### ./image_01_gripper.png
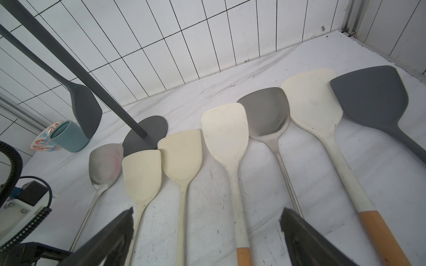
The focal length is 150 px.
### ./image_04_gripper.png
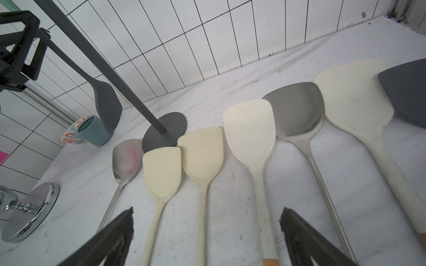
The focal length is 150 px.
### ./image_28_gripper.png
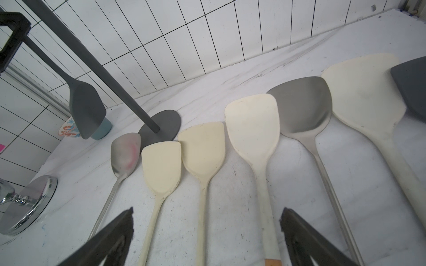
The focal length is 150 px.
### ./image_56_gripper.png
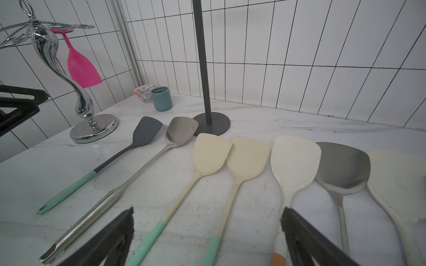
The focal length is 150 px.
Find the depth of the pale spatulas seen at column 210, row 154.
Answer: 35.5 cm
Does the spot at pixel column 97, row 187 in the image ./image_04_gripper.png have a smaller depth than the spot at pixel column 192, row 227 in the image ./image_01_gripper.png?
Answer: no
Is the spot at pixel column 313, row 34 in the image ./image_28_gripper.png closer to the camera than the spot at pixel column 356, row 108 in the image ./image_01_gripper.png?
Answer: no
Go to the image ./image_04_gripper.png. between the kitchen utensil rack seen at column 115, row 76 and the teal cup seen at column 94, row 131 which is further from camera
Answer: the teal cup
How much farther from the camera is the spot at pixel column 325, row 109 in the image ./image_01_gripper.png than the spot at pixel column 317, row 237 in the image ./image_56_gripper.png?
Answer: 18.3 cm
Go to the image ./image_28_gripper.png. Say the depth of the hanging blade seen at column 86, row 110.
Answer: 28.0 cm
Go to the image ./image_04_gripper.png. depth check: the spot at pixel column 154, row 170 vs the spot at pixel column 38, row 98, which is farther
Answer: the spot at pixel column 38, row 98
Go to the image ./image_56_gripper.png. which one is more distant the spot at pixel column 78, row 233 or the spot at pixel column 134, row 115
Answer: the spot at pixel column 134, row 115
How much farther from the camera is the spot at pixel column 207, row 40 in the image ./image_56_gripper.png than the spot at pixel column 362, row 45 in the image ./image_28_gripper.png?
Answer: 26.4 cm
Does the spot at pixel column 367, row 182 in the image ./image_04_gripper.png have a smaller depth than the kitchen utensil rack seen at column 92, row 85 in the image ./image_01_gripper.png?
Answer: yes
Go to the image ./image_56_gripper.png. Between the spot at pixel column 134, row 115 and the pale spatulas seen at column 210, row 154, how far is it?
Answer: 40.9 cm
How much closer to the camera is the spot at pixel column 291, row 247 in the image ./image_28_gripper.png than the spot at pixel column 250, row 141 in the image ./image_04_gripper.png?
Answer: 17.9 cm
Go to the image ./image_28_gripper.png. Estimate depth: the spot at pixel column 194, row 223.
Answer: 23.1 cm
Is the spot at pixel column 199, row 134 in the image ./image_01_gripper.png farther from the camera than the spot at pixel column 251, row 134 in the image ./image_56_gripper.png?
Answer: no
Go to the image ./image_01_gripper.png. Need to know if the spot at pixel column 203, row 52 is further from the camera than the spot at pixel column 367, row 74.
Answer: yes
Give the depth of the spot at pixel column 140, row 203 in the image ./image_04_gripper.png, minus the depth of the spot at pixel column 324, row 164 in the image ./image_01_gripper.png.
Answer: 8.4 cm
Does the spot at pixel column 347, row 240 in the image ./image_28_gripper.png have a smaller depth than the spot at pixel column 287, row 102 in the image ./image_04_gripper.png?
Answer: yes
